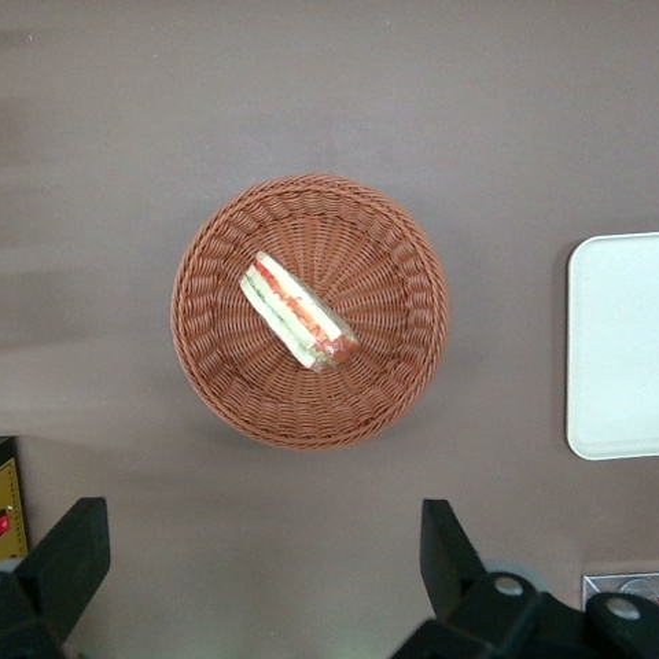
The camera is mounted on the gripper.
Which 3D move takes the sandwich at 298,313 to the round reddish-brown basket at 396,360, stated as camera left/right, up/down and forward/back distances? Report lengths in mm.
right: 109 millimeters, down: 49 millimeters, forward: 92 millimeters
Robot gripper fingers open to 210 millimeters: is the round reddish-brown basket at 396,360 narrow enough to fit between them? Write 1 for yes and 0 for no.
0
